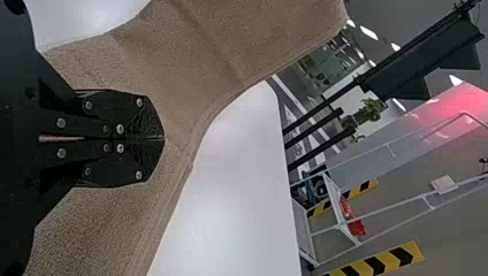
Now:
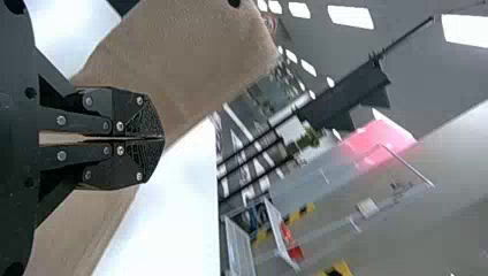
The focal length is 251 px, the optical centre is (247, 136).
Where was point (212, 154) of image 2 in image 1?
[277, 121]
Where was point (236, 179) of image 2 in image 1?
[291, 153]
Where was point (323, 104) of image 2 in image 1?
[392, 70]
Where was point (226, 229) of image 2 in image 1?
hidden
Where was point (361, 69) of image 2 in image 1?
[441, 24]
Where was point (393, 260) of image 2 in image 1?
[476, 244]
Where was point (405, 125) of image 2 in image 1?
out of view
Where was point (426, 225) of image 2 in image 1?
out of view
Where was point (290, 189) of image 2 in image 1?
[350, 163]
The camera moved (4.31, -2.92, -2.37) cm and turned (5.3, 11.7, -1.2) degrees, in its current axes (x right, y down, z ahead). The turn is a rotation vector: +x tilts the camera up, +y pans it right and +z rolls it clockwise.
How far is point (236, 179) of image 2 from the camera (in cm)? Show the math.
In image 1: (291, 153)
Lens distortion: small
Without the rotation = (291, 153) rotated by (-5.3, -11.7, 1.2) degrees = (239, 177)
Disparity in x = 239 - 236 = 3 px, too small to triangulate
Depth ≈ 335.9 cm
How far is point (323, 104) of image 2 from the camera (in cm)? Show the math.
In image 1: (392, 70)
Lens distortion: small
Without the rotation = (392, 70) rotated by (-5.3, -11.7, 1.2) degrees = (329, 101)
Disparity in x = 329 - 323 = 6 px, too small to triangulate
Depth ≈ 208.7 cm
